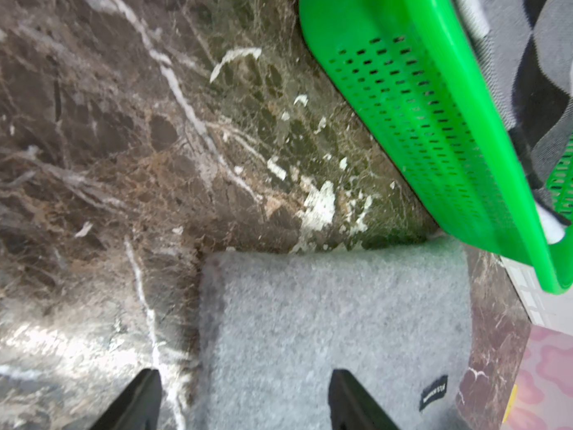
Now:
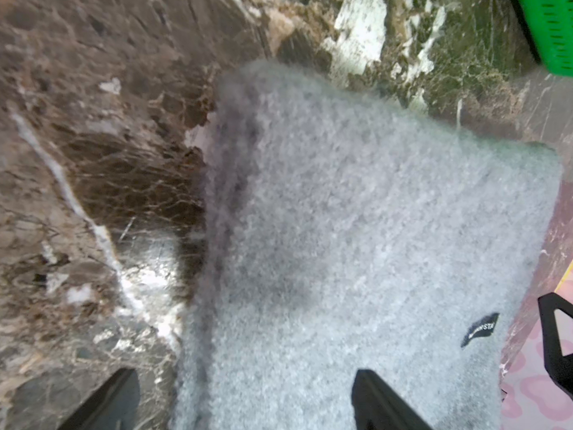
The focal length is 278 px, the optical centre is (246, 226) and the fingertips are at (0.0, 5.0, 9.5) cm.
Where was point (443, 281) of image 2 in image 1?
[381, 362]
